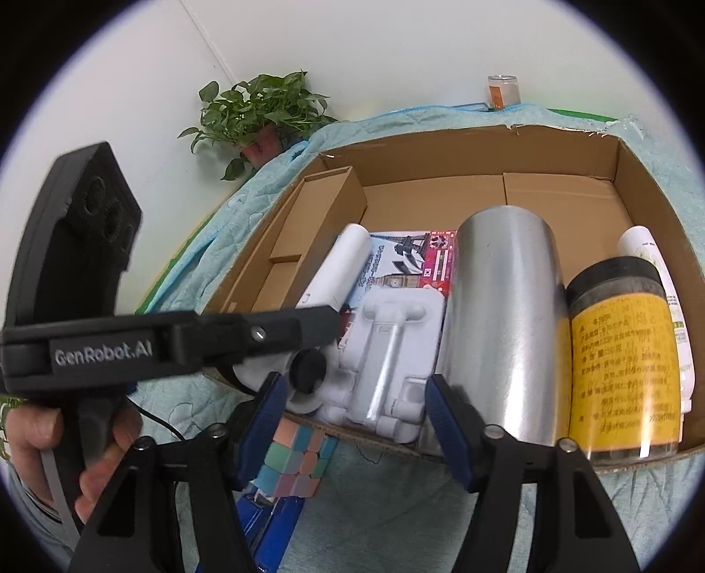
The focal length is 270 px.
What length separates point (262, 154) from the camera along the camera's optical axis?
737 millimetres

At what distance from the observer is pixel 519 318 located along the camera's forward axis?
115 mm

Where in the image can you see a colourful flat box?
[397,256]

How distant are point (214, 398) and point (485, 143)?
44.3cm

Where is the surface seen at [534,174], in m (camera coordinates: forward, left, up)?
(0.261, -0.230, 0.165)

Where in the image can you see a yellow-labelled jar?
(626, 362)

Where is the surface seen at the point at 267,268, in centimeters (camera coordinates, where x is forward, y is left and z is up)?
(28.8, 9.7, 3.9)

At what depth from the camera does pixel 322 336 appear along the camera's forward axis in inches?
5.82

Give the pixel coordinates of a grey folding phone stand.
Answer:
(388, 353)

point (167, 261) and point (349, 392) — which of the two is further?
point (167, 261)

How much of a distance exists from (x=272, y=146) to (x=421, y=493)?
914 mm

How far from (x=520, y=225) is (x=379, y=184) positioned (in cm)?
28.3

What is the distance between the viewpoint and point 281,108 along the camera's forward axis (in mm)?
631

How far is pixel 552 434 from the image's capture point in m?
0.085

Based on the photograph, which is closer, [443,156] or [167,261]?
[443,156]

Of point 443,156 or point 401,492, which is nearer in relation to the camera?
point 401,492

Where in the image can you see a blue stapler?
[269,529]

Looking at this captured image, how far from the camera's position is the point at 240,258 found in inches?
10.68

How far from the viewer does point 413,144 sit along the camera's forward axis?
1.017 ft

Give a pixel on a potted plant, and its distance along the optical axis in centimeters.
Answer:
[260,115], 60.0 centimeters

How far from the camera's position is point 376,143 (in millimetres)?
329

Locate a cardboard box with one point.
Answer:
[652,194]

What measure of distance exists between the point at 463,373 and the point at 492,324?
28mm
